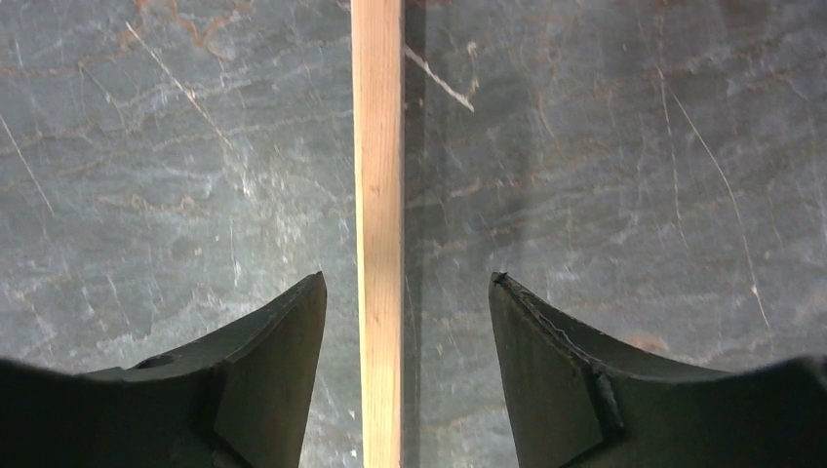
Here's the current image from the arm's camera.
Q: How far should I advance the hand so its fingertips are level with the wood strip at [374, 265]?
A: about 2.0 cm
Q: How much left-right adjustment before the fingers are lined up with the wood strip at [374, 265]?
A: left by 1.4 cm
